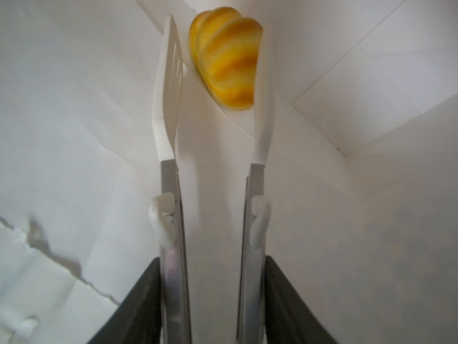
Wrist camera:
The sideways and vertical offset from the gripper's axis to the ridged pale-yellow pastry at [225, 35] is 0.5 inches right and 3.8 inches up.
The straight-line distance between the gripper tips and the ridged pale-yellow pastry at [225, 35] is 7.1 inches.
